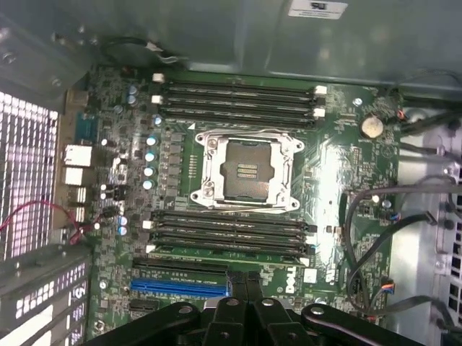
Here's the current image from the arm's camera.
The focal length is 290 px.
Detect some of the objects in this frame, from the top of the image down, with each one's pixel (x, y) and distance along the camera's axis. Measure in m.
- black cable: [107, 45], 0.223 m
- black PCIe slot: [261, 100], 0.268 m
- black PCIe slot: [201, 103], 0.270 m
- black PCIe slot: [208, 116], 0.270 m
- black cable: [419, 127], 0.279 m
- black cable: [423, 151], 0.283 m
- silver CPU socket: [242, 171], 0.269 m
- green computer motherboard: [209, 176], 0.268 m
- black cable: [418, 189], 0.221 m
- black PCIe slot: [161, 214], 0.267 m
- black PCIe slot: [192, 225], 0.269 m
- black PCIe slot: [167, 241], 0.270 m
- black PCIe slot: [281, 242], 0.267 m
- black PCIe slot: [138, 262], 0.264 m
- blue PCIe slot: [148, 285], 0.265 m
- black RAM slot: [135, 305], 0.270 m

